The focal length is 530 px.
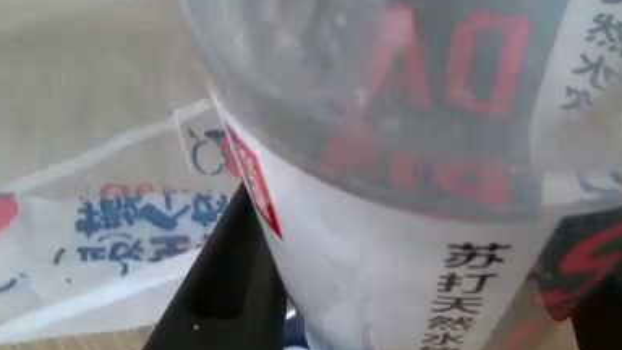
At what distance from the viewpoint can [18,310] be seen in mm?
226

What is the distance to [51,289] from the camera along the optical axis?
242 mm

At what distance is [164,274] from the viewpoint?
0.751 ft

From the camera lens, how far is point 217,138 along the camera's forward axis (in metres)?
0.372
